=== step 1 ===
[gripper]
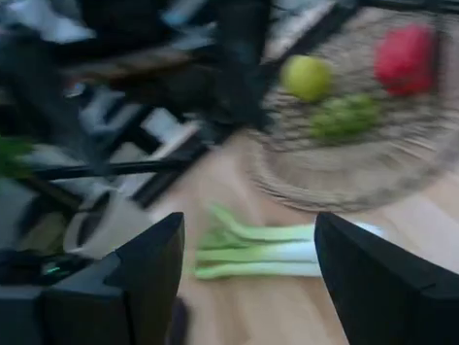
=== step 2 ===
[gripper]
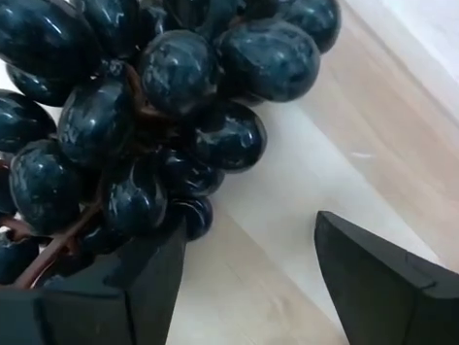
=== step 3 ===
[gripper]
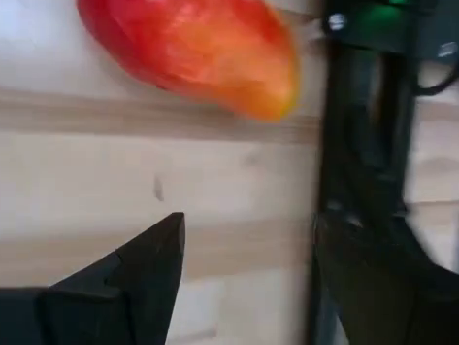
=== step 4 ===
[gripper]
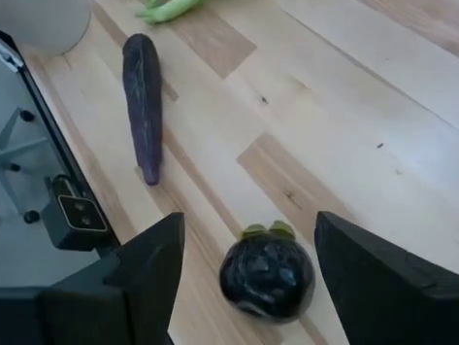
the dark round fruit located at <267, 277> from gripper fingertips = 10.5 centimeters
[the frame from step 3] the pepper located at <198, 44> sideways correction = Left: 2.2 centimeters
